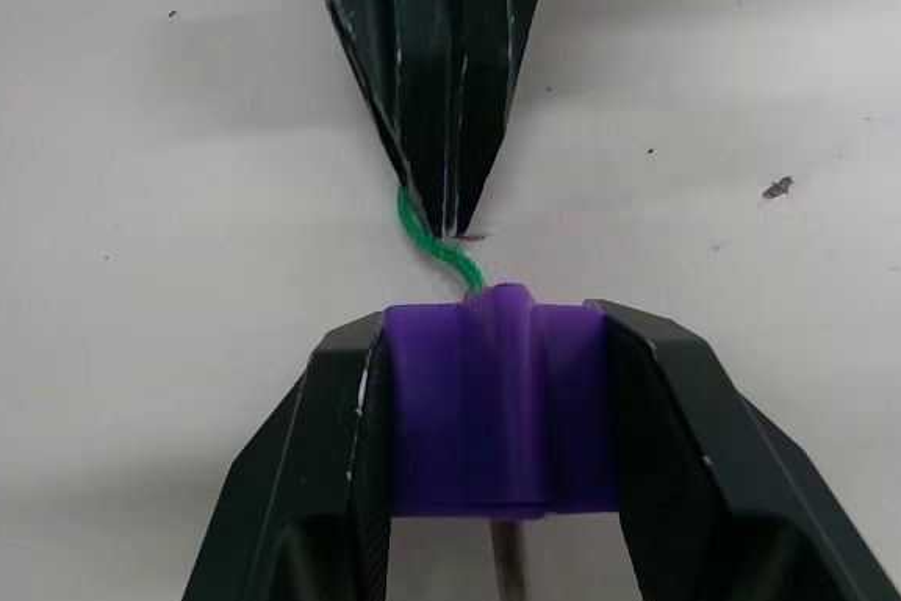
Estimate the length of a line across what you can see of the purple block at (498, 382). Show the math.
True size: about 3.0 cm
Edges: (494, 287), (505, 520)
Apparent size = sqrt((505 - 494)^2 + (520 - 287)^2) = 233 px
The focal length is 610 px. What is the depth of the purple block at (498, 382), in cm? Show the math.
Depth = focal length * true size / apparent size = 610 * 3.0 / 233 = 7.9 cm
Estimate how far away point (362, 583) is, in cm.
6.3
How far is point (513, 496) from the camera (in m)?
0.08
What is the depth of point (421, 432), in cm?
8.1
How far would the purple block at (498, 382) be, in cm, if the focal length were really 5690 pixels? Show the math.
Depth = focal length * true size / apparent size = 5690 * 3.0 / 233 = 73.3 cm
